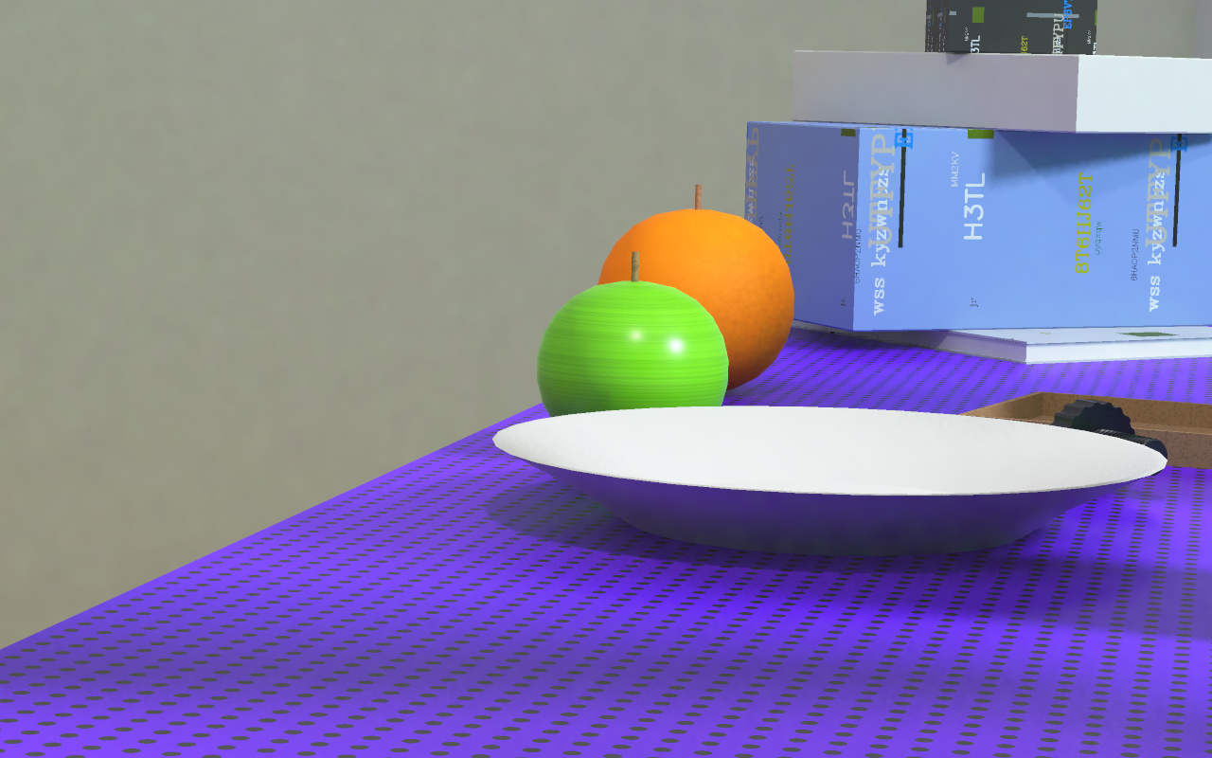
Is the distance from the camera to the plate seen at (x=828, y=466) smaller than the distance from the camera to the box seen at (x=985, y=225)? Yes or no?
yes
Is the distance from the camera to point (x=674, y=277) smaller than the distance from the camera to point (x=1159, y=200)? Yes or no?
yes
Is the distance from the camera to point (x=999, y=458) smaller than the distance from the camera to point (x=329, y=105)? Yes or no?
yes
